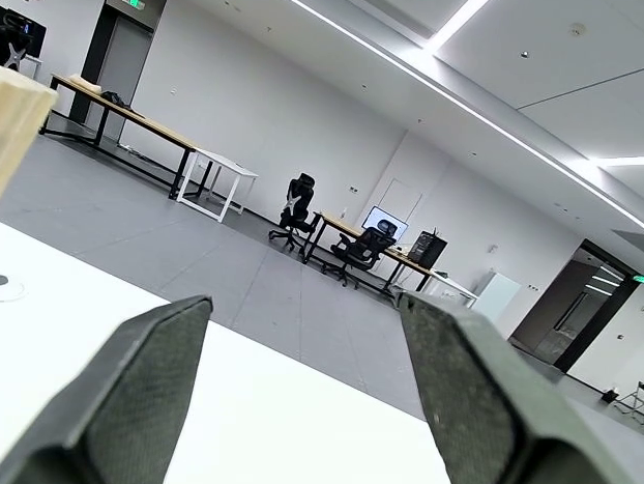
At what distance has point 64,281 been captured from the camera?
1.173 ft

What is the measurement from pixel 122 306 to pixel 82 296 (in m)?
0.042

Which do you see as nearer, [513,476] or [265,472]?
[513,476]

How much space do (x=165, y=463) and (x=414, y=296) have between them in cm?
7.4

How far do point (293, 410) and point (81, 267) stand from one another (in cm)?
32.3

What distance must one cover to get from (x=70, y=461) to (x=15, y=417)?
0.267m

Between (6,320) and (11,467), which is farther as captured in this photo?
(6,320)

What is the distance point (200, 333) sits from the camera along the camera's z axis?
8.9 centimetres

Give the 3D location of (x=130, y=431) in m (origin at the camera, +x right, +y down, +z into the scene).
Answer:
(-0.036, 0.036, 0.056)

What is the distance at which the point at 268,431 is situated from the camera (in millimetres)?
303

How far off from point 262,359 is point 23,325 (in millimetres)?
245

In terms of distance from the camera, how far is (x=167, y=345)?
0.071 meters

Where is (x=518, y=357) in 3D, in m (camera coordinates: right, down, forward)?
(0.039, 0.023, 0.062)

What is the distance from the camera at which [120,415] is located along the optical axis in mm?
54

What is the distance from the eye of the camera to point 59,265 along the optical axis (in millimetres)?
377

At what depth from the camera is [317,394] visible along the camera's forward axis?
385 mm

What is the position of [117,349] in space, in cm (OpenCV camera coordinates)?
(-4.1, 2.2, 6.1)

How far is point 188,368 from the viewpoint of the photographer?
81mm

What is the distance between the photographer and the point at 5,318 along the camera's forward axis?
0.274m

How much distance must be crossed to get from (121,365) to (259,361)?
36.0 cm
